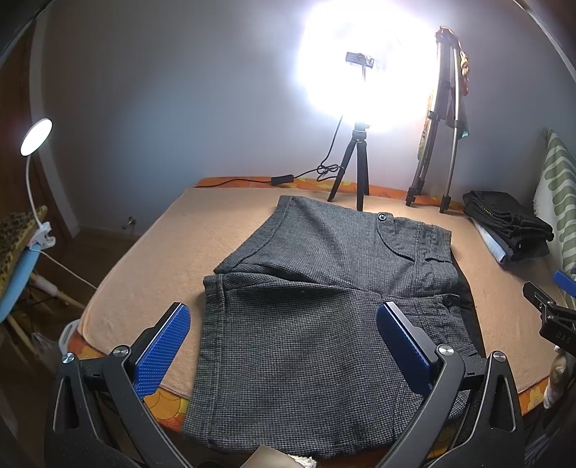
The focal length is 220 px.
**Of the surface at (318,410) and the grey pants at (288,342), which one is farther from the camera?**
The grey pants at (288,342)

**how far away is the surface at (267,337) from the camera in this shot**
248 millimetres

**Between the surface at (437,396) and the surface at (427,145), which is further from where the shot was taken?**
The surface at (427,145)

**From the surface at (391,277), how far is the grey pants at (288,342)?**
180 millimetres

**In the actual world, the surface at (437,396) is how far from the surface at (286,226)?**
386 millimetres

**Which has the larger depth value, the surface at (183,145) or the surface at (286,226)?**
The surface at (183,145)

